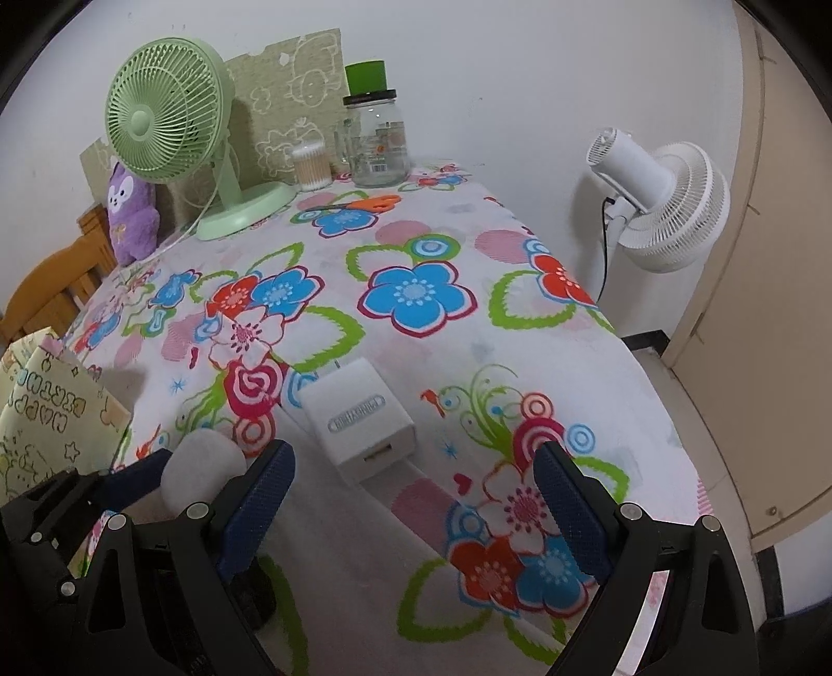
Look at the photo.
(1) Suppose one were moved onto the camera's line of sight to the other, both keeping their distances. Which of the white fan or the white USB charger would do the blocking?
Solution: The white USB charger.
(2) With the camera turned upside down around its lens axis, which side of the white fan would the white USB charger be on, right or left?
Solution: Right.
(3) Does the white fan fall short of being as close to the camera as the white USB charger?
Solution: Yes.
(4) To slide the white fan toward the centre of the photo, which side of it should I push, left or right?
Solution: Right.
